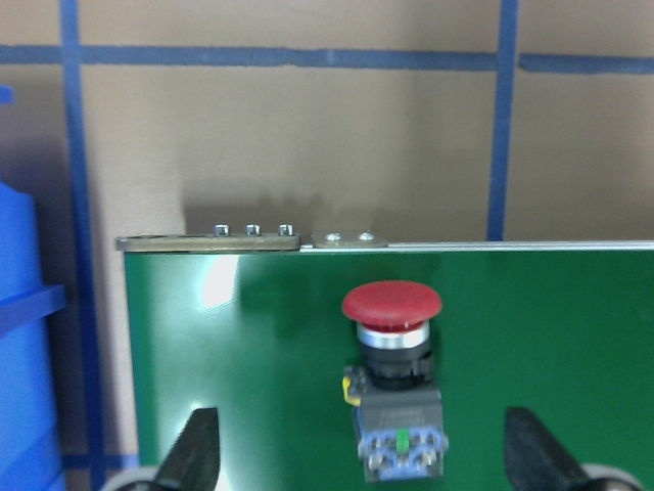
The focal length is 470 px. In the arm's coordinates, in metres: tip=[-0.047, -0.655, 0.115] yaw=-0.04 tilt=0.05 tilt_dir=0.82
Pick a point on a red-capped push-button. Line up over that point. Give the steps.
Red-capped push-button: pixel (395, 306)
Where the gripper would land: (354, 365)
Error right in the picture ~ 0.017 m
Error up in the picture ~ 0.030 m
Picture right, in the arm's axes = (cos(yaw), sin(yaw)) = (cos(-0.04), sin(-0.04)) = (0.999, -0.040)
Picture up, in the arm's axes = (-sin(yaw), cos(yaw)) = (0.040, 0.999)
Move = error right * picture right + error up * picture up = 0.017 * (0.999, -0.040) + 0.030 * (0.040, 0.999) = (0.018, 0.029) m
Target = tip + move = (-0.047, -0.655) + (0.018, 0.029) = (-0.029, -0.626) m
Distance to move = sqrt(0.018**2 + 0.029**2) = 0.034 m
Already lined up (within 0.02 m)? 0.034 >= 0.02, so no
